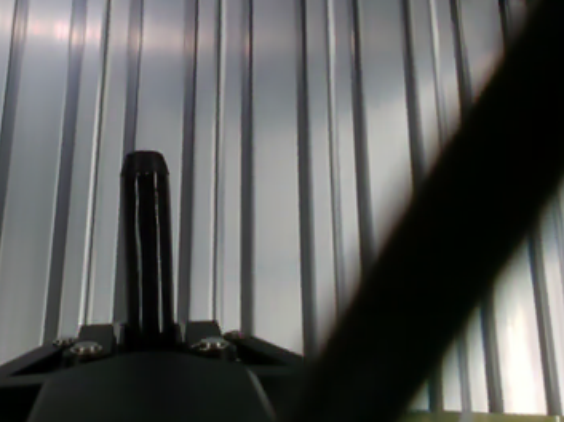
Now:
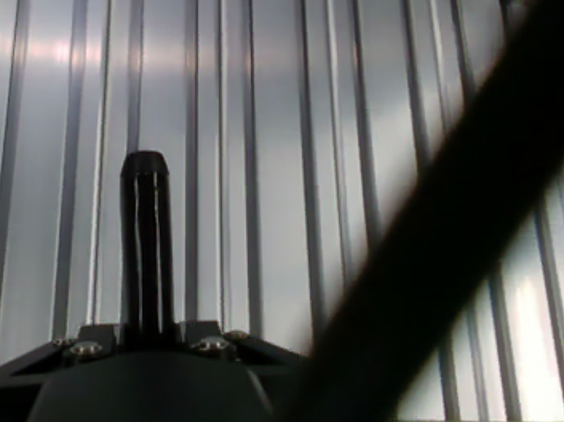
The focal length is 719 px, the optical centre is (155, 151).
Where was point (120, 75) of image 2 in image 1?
[119, 58]
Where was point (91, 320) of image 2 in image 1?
[85, 307]
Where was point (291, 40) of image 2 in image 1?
[290, 28]
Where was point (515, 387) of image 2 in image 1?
[498, 378]
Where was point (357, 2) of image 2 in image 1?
out of view
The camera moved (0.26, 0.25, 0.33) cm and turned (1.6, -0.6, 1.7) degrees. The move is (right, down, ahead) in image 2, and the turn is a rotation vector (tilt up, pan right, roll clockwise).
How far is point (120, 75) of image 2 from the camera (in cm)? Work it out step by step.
Same point in image 1: (119, 58)
Lens distortion: small
With the camera's turn undone = (119, 58) rotated by (-1.6, 0.6, -1.7) degrees = (124, 79)
Disparity in x = 124 − 120 = 4 px, too small to triangulate
Estimated depth ≈ 49.9 cm
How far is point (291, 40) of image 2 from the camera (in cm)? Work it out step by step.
Same point in image 1: (290, 28)
Lens distortion: small
With the camera's turn undone = (290, 28) rotated by (-1.6, 0.6, -1.7) degrees = (294, 44)
Disparity in y = 44 − 40 = 4 px, too small to triangulate
Estimated depth ≈ 51.7 cm
